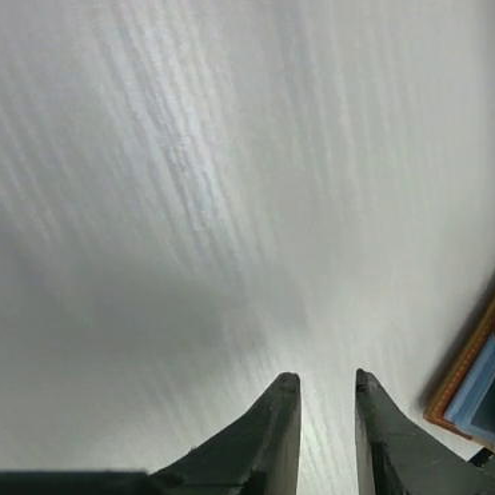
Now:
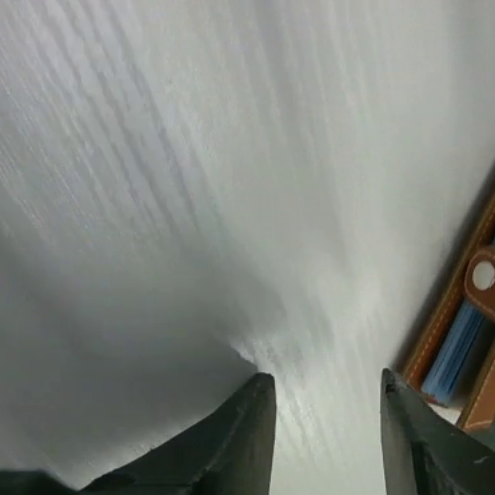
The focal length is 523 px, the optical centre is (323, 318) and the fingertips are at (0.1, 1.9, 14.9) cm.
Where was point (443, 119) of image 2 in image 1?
[475, 185]
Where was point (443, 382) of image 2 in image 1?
[464, 411]
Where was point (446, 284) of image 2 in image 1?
[475, 328]
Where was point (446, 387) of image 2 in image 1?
[467, 418]
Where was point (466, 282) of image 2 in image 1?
out of view
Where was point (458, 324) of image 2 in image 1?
[483, 365]
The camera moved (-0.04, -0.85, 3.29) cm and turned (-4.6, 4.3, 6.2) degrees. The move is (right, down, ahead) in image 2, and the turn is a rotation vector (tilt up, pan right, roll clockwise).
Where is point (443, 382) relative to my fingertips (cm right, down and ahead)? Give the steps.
In image 1: (464, 411)
Lens distortion: small
Without the rotation = (464, 411) rotated by (4.6, -4.3, -6.2) degrees = (428, 354)
Parallax in y = 354 - 382 = -28 px
Pixels from centre = 354 - 318 = 36 px
Depth = (focal length * move down - pixels from centre * move ahead) / parallax = (523 * (-0.85) - 36 * 3.29) / (-28) = (-444.55 - 118.44) / (-28) = -562.99 / (-28) = 20.1 cm
Right of the camera = (x - centre x) * depth / focal length = (443 - 323) * 20.1 / 523 = 4.6 cm
Down from the camera = (y - centre y) * depth / focal length = (382 - 318) * 20.1 / 523 = 2.5 cm
From the fingertips = (right, down, depth) - fingertips = (4.6, 2.5, 20.1) - (0.1, 1.9, 14.9) = (4.5, 0.6, 5.2) cm
Between the fingers? no
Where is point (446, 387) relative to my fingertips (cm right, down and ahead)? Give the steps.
In image 1: (467, 418)
Lens distortion: small
Without the rotation = (467, 418) rotated by (4.6, -4.3, -6.2) degrees = (432, 360)
Parallax in y = 360 - 387 = -27 px
Pixels from centre = 360 - 318 = 42 px
Depth = (focal length * move down - pixels from centre * move ahead) / parallax = (523 * (-0.85) - 42 * 3.29) / (-27) = (-444.55 - 138.18) / (-27) = -582.73 / (-27) = 21.6 cm
Right of the camera = (x - centre x) * depth / focal length = (446 - 323) * 21.6 / 523 = 5.1 cm
Down from the camera = (y - centre y) * depth / focal length = (387 - 318) * 21.6 / 523 = 2.8 cm
From the fingertips = (right, down, depth) - fingertips = (5.1, 2.8, 21.6) - (0.1, 1.9, 14.9) = (5.0, 0.9, 6.7) cm
Between the fingers? no
